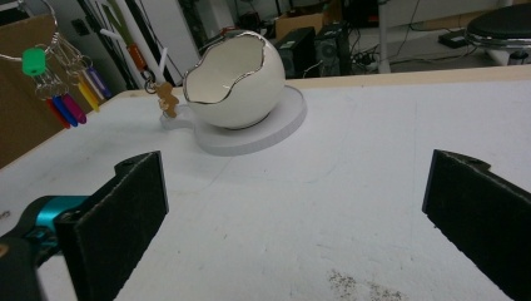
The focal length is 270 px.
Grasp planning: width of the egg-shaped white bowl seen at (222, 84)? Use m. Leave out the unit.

0.123

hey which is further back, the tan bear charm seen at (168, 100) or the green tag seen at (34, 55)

tan bear charm

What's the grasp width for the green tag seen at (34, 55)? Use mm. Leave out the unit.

24

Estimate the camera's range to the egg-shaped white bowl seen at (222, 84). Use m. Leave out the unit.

0.402

